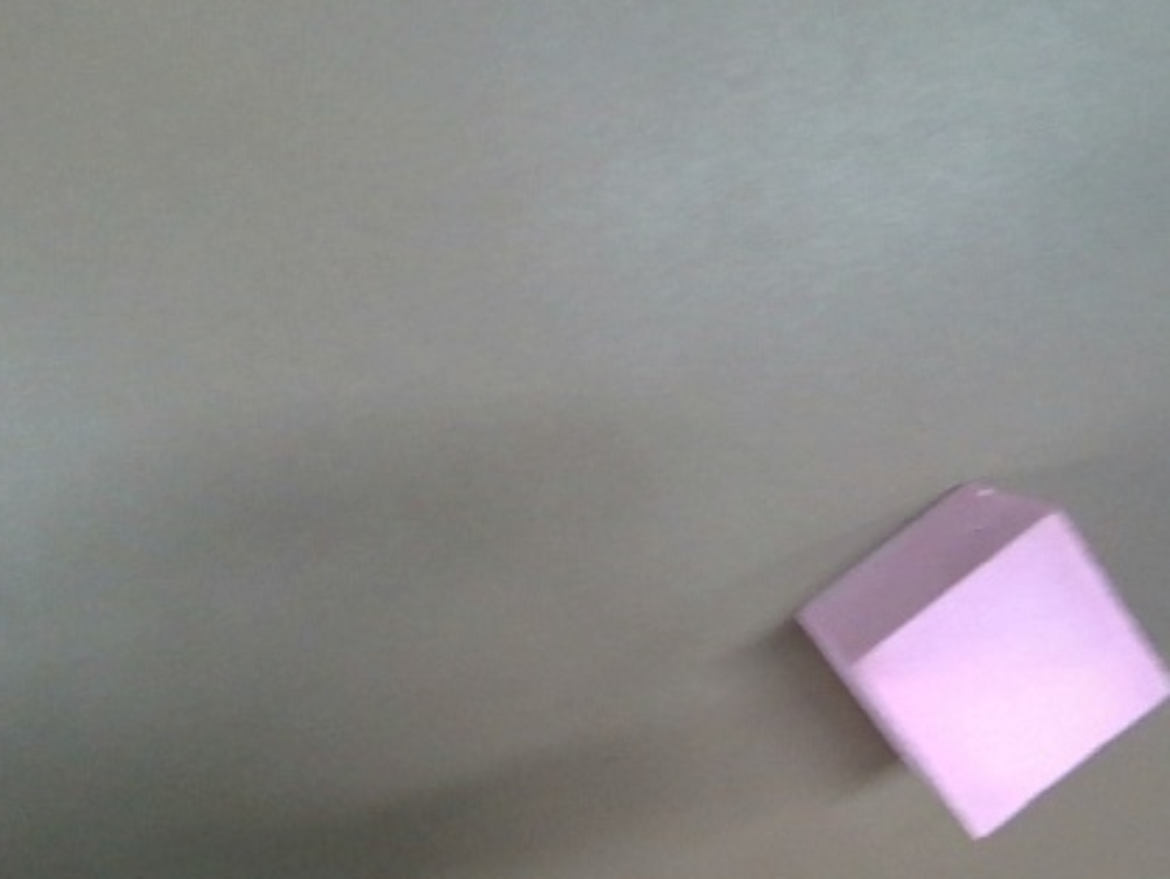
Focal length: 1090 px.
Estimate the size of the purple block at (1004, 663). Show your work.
Physical size: about 8.0 cm
Edge pixels: (901, 529), (1080, 763)
Apparent size = sqrt((1080 - 901)^2 + (763 - 529)^2) = 295 px
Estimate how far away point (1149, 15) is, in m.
0.293
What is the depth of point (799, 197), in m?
0.293
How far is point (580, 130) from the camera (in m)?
0.283
